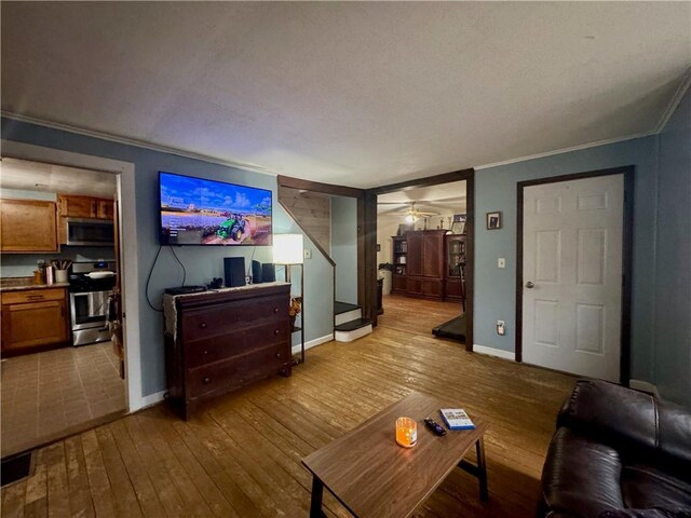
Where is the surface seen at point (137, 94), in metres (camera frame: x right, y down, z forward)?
(-1.23, -0.97, 1.68)

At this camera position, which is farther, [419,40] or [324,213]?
[324,213]

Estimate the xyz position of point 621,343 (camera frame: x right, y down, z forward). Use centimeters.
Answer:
(253, 78, 262)

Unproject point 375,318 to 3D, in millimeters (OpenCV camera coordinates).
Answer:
(487, 983, 4680)

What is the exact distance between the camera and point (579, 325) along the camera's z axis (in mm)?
2842

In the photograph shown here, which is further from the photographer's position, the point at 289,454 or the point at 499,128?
the point at 499,128

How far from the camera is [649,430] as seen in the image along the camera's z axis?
1168 millimetres

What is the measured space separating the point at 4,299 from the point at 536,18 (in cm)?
562

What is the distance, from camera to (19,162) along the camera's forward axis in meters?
2.72

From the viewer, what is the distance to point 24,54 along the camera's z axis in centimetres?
133

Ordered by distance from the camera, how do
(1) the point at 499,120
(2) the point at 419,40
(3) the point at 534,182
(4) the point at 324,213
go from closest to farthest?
(2) the point at 419,40
(1) the point at 499,120
(3) the point at 534,182
(4) the point at 324,213

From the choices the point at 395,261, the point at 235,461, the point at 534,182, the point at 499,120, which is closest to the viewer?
the point at 235,461

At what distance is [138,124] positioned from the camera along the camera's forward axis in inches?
81.4

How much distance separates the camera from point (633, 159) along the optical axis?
2.54 metres

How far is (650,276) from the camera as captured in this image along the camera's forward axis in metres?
2.46

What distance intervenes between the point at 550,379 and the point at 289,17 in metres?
3.53

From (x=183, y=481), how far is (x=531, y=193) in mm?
3808

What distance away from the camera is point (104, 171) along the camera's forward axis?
2.27m

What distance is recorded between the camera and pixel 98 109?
6.06ft

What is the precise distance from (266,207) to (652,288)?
12.1 ft

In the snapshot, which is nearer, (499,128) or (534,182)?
(499,128)

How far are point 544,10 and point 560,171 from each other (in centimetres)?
225

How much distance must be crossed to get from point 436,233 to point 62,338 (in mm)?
7007
